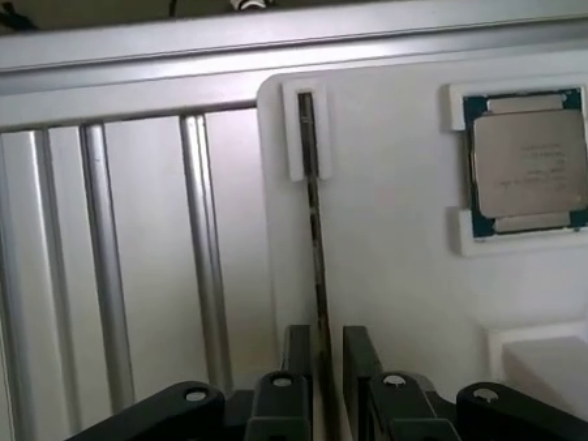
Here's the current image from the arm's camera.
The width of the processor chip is 45 millimeters.
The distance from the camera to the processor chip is 188 millimeters.
